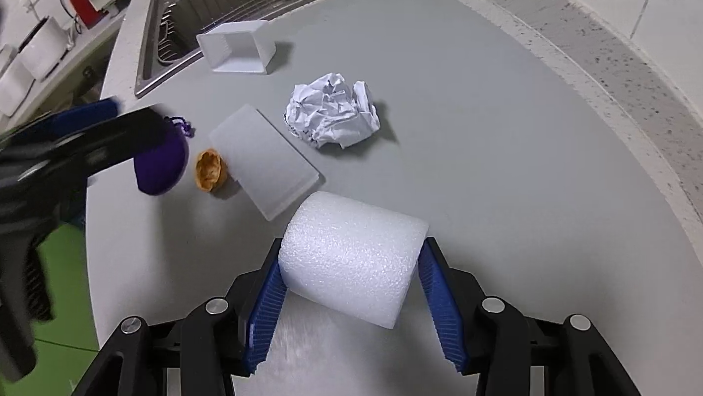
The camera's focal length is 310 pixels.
Query: In the horizontal range covered by the purple pouch and the white foam roll, is the white foam roll at the right or left end?
Result: right
Query: To line the purple pouch up vertically with the crumpled paper ball in the picture, must the purple pouch slide to the right?
Result: yes
Query: If a portrait-mode effect kept the foreground crisp and blurred the background, which of the crumpled paper ball or the white foam roll would end up sharper?
Result: the white foam roll
Query: If the two were slid sideways, each keeping its distance from the camera, until they overlapped in the picture, which of the white foam roll or the crumpled paper ball would be partly hidden?
Result: the crumpled paper ball
